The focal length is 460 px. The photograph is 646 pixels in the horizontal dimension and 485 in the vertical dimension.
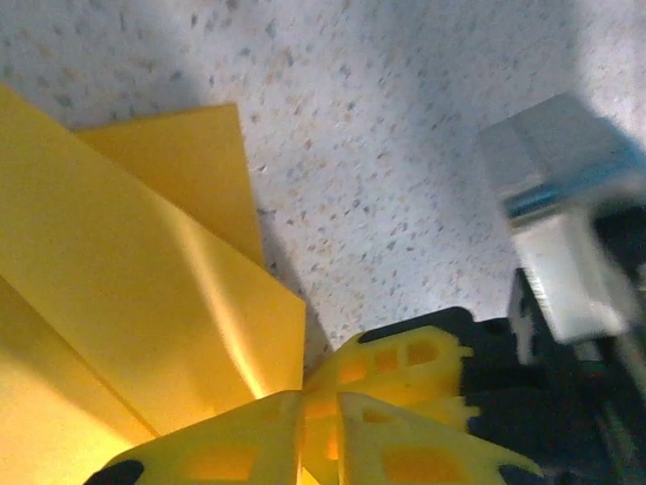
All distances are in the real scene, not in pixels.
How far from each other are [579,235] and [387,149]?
0.096 meters

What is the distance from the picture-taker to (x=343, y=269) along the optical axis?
0.159 m

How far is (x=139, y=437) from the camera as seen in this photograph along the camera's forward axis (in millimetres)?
114

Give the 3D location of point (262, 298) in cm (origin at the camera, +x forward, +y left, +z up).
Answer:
(11.9, 1.6, -1.5)

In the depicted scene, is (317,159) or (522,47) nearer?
(317,159)

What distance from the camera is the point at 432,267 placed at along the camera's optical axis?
195 millimetres

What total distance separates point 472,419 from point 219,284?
7.0 centimetres

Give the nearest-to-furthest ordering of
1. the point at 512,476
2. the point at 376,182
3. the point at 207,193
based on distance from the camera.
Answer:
the point at 512,476 < the point at 207,193 < the point at 376,182

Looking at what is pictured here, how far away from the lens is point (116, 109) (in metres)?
0.100

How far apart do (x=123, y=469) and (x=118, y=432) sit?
2.26 inches

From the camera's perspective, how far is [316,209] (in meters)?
0.145

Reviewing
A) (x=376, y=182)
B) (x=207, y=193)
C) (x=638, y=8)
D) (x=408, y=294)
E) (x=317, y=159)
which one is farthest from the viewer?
(x=638, y=8)

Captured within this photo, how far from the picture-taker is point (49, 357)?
0.097 metres

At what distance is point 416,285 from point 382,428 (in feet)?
0.395

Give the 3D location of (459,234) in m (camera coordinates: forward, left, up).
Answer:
(0.205, -0.061, 0.004)

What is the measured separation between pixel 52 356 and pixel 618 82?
1.161 ft

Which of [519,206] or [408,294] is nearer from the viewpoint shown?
[519,206]

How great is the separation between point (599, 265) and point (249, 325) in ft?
0.264

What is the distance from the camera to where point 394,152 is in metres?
0.165

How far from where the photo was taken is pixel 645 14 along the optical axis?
12.40 inches

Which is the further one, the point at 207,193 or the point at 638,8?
the point at 638,8

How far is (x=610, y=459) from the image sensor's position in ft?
0.335

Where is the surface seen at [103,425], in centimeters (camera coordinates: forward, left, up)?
(10.9, 5.3, -4.5)
